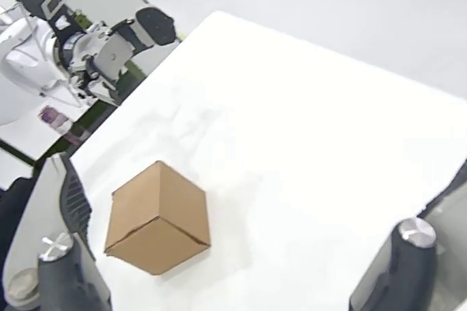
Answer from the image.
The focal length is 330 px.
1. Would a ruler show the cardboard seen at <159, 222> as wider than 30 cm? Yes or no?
no
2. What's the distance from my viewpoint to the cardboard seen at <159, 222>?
32.5 cm
